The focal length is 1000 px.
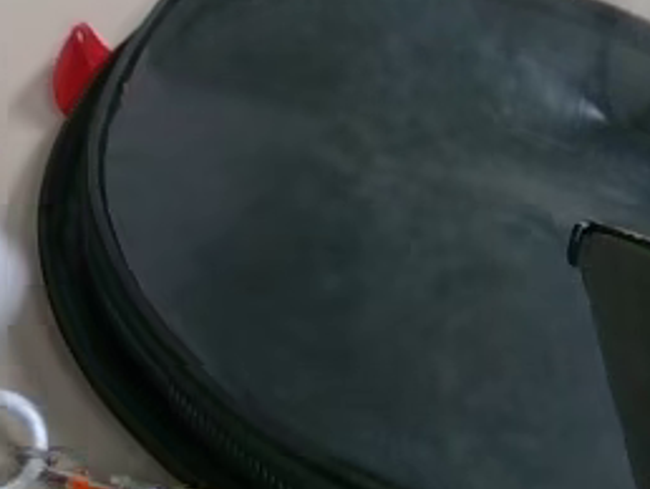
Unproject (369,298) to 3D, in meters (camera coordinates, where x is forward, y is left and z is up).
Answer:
(0.197, -0.008, -0.010)

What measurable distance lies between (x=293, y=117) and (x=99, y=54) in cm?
5.3

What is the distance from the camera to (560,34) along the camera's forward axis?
249 millimetres

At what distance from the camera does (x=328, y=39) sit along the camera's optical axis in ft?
0.772

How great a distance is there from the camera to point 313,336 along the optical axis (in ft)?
0.617

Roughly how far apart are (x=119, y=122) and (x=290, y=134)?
3.8 cm

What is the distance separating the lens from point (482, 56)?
24.2 centimetres

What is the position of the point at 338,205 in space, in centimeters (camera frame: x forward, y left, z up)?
(21.1, -0.2, 0.8)

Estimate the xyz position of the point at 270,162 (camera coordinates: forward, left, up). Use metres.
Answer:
(0.214, 0.012, 0.018)

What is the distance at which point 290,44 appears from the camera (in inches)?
9.11

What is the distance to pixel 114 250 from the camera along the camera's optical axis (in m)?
0.194

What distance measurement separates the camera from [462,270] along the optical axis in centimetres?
20.8

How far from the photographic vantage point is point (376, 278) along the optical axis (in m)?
0.202

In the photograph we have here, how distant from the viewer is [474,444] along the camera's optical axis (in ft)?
0.573
